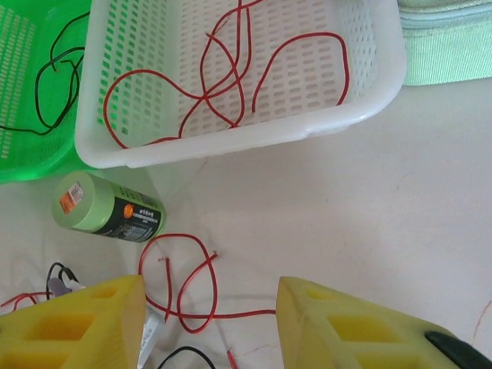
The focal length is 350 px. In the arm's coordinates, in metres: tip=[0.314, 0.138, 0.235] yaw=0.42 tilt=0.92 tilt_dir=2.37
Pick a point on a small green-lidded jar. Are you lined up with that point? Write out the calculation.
Small green-lidded jar: pixel (91, 203)
Spot straight below the gripper: (330, 298)
Offset right in the image ~ -0.160 m
Offset up in the image ~ 0.070 m
Image right, in the arm's axes = (cos(yaw), sin(yaw)) = (cos(0.42), sin(0.42)) = (0.913, 0.408)
Image up, in the arm's axes = (-sin(yaw), cos(yaw)) = (-0.408, 0.913)
Move = offset right * image right + offset up * image up = -0.160 * (0.913, 0.408) + 0.070 * (-0.408, 0.913) = (-0.175, -0.001) m
New position = tip + move = (0.314, 0.138) + (-0.175, -0.001) = (0.139, 0.137) m
Distance to move = sqrt((-0.175)**2 + (-0.001)**2) = 0.175 m
Lined up (within 0.02 m)? 0.175 >= 0.02, so no
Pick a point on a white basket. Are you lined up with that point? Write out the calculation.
White basket: pixel (159, 2)
Spot straight below the gripper: (330, 298)
Offset right in the image ~ -0.159 m
Offset up in the image ~ 0.341 m
Image right, in the arm's axes = (cos(yaw), sin(yaw)) = (cos(0.42), sin(0.42)) = (0.913, 0.408)
Image up, in the arm's axes = (-sin(yaw), cos(yaw)) = (-0.408, 0.913)
Move = offset right * image right + offset up * image up = -0.159 * (0.913, 0.408) + 0.341 * (-0.408, 0.913) = (-0.284, 0.246) m
New position = tip + move = (0.314, 0.138) + (-0.284, 0.246) = (0.030, 0.384) m
Distance to move = sqrt((-0.284)**2 + 0.246**2) = 0.376 m
Lined up (within 0.02 m)? 0.376 >= 0.02, so no
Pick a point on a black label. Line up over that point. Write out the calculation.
Black label: pixel (133, 221)
Spot straight below the gripper: (330, 298)
Offset right in the image ~ -0.160 m
Offset up in the image ~ 0.066 m
Image right, in the arm's axes = (cos(yaw), sin(yaw)) = (cos(0.42), sin(0.42)) = (0.913, 0.408)
Image up, in the arm's axes = (-sin(yaw), cos(yaw)) = (-0.408, 0.913)
Move = offset right * image right + offset up * image up = -0.160 * (0.913, 0.408) + 0.066 * (-0.408, 0.913) = (-0.173, -0.005) m
New position = tip + move = (0.314, 0.138) + (-0.173, -0.005) = (0.141, 0.133) m
Distance to move = sqrt((-0.173)**2 + (-0.005)**2) = 0.173 m
Lined up already (within 0.02 m)? 0.173 >= 0.02, so no
